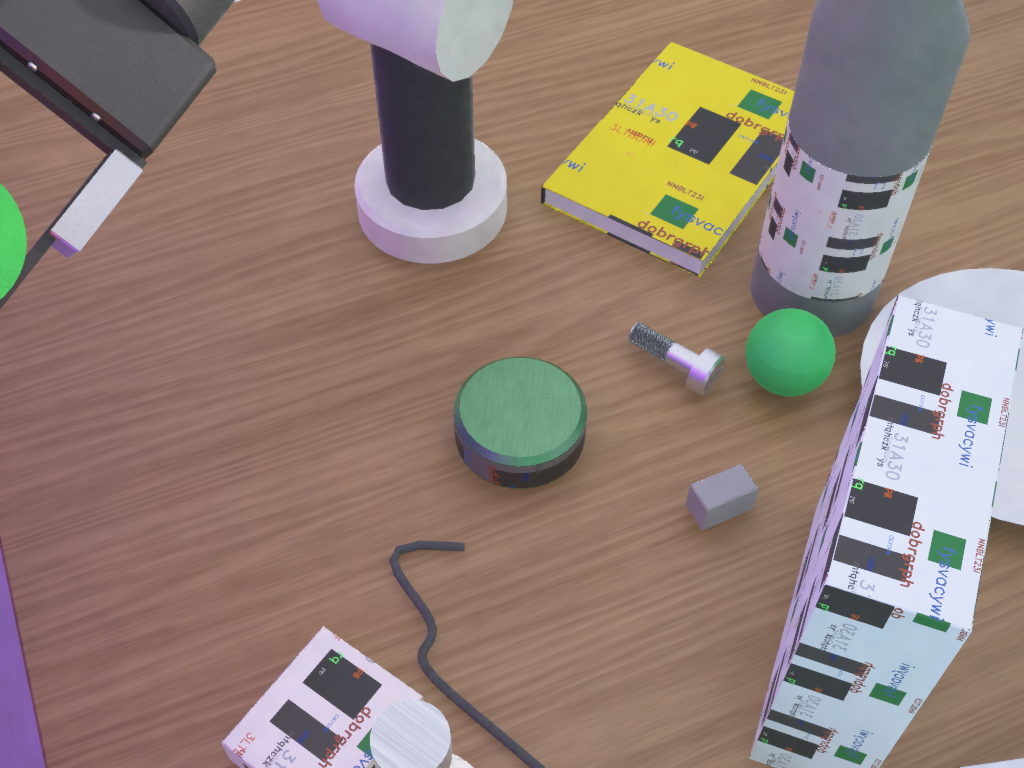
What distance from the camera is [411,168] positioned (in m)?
0.87

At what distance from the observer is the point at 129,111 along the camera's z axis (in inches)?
22.97

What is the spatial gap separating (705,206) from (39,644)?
1.766ft

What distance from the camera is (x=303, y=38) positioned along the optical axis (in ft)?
3.49

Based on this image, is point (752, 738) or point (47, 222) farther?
point (47, 222)

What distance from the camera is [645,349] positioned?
85.1 centimetres

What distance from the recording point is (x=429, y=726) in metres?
0.47

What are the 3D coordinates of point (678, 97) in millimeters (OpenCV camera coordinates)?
(131, -226, 993)

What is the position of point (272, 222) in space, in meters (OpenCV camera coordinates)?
(-0.179, -0.120, 0.939)

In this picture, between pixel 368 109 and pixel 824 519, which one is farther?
pixel 368 109

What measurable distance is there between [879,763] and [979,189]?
0.49 m

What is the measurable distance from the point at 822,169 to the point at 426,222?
0.28m

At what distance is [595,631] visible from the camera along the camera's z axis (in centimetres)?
74.3

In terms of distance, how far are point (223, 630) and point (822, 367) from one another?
0.41 metres

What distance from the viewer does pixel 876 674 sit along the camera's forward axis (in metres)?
0.57

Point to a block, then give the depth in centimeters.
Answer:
[721,496], 76.7 centimeters

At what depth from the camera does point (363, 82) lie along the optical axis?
1.03m
